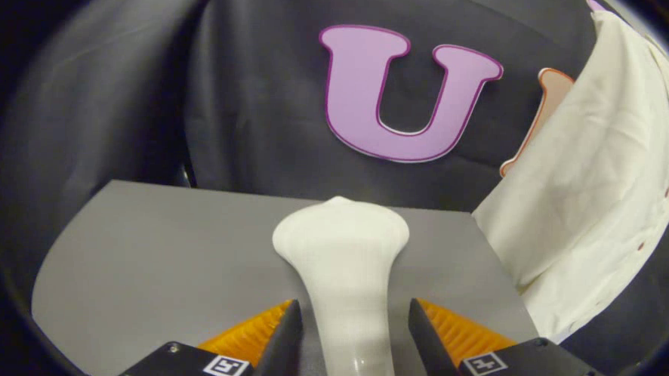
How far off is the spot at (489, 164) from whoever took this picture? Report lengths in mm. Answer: roughly 457 mm
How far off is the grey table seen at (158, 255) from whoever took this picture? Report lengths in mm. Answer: roughly 167 mm
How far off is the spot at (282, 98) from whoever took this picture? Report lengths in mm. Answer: roughly 435 mm
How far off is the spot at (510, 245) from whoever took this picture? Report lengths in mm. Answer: roughly 196 mm
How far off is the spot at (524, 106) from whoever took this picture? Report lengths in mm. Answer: roughly 353 mm
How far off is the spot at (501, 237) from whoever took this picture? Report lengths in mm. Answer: roughly 210 mm
